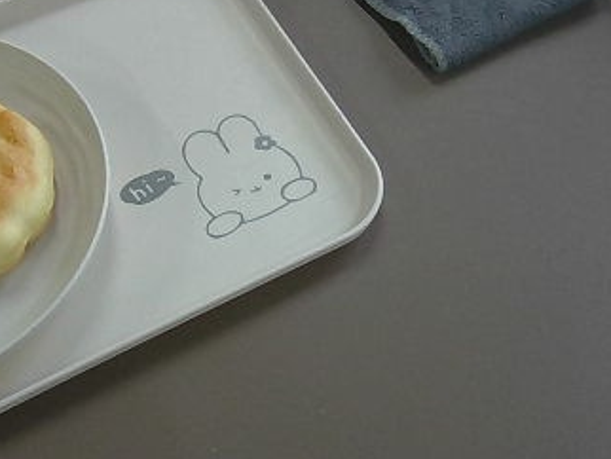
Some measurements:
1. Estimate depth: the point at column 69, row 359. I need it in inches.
about 15 inches
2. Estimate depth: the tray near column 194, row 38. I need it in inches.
about 19 inches
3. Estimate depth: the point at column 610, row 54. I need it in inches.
about 19 inches
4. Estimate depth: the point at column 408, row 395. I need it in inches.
about 15 inches
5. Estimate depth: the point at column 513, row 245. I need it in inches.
about 17 inches
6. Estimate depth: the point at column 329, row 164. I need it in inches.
about 18 inches
